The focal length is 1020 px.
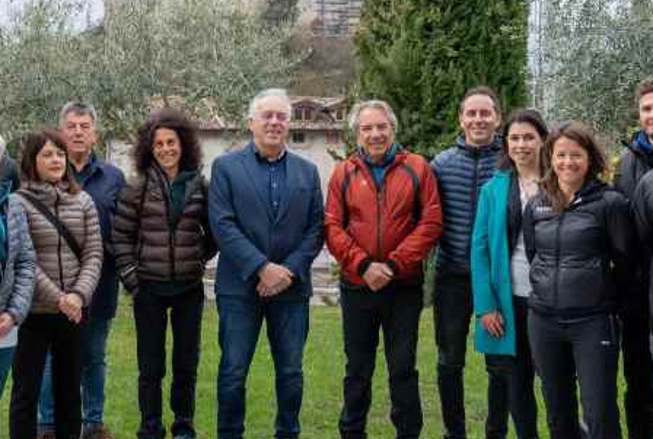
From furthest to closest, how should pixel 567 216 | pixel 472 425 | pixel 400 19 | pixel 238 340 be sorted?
pixel 400 19 → pixel 472 425 → pixel 238 340 → pixel 567 216

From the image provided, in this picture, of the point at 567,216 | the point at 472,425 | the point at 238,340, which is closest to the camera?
the point at 567,216

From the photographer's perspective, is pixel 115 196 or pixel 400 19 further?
pixel 400 19

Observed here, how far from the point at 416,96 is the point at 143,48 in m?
4.92

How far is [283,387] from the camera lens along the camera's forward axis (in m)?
6.25

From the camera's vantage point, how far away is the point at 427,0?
14941 millimetres

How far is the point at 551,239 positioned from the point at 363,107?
1.49m

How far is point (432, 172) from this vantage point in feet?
20.0

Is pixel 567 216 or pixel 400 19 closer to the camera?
pixel 567 216

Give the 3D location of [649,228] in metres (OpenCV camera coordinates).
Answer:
(1.57, 0.04, 5.08)

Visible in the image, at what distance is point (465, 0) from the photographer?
1477cm

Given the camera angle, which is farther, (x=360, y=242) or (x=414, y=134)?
(x=414, y=134)

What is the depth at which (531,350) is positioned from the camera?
5622mm

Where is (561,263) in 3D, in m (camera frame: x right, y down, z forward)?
(1.16, 0.21, 5.15)

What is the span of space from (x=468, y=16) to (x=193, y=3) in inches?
302

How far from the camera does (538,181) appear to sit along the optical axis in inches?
213

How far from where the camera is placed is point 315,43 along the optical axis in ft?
212

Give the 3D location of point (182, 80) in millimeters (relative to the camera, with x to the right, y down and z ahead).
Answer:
(-2565, -2475, 18146)

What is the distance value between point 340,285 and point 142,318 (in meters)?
1.21

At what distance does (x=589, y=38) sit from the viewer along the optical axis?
38.2ft

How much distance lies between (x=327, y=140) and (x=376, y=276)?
3538 centimetres

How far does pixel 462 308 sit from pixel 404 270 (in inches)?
18.6

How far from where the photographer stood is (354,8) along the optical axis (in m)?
74.1
